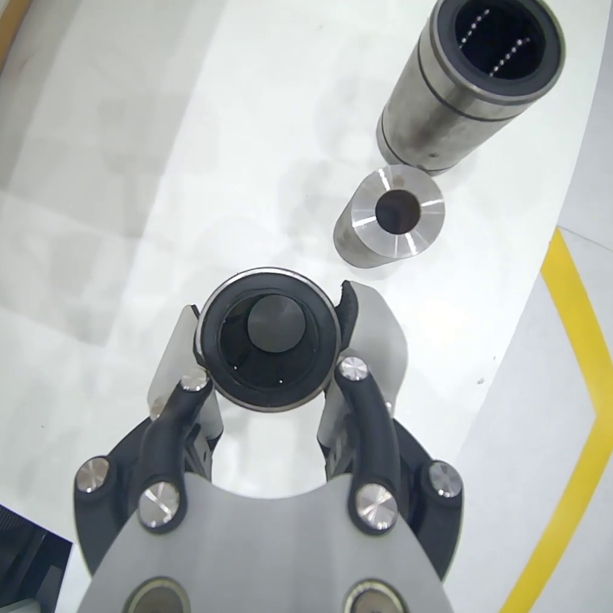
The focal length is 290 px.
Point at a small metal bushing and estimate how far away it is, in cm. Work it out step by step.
Pixel: (390, 218)
Edge pixels: (375, 171), (399, 259)
Size in the image = sqrt((399 - 375)**2 + (259 - 171)**2) = 91 px
Physical size ~ 3.7 cm
Distance = focal length * physical size / size in the image = 290 * 3.7 / 91 = 11.8 cm
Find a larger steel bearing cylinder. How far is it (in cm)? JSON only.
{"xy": [471, 81], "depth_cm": 9.0}
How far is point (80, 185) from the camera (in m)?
0.175
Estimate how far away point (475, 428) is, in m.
0.761
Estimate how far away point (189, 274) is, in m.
0.173
